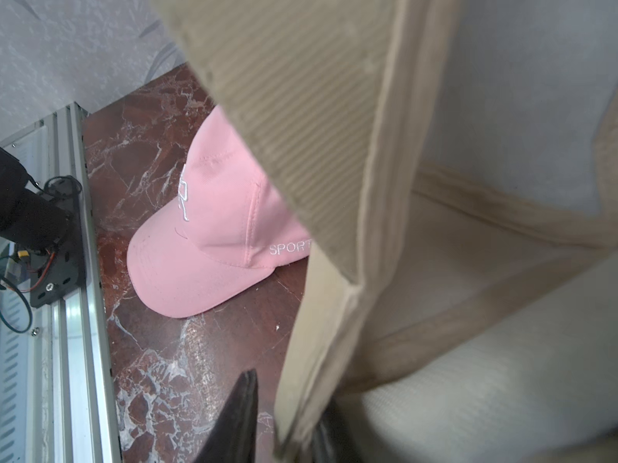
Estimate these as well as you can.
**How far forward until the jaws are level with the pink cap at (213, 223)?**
The gripper's remaining advance to be level with the pink cap at (213, 223) is 15.3 cm.

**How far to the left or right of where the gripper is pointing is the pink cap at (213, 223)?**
The left/right gap between the gripper fingers and the pink cap at (213, 223) measures 6.2 cm to the left.

